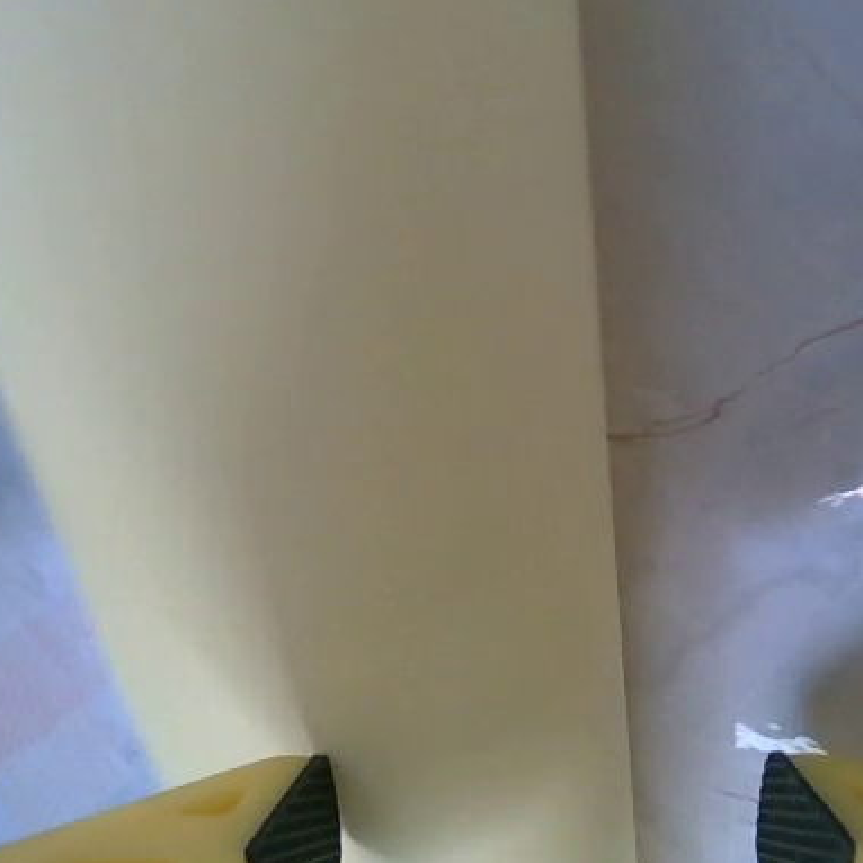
Looking at the image, does the paper at pixel column 318, row 372 sit to the right of the end effector? no
Forward gap along the approach axis between gripper tips and the paper at pixel column 318, row 372? (in centimetres) 2.8 cm
In the picture from the camera on the wrist, what's the up/down difference between the paper at pixel column 318, row 372 and the gripper's direction line? (in centimetres) up: 3.7 cm
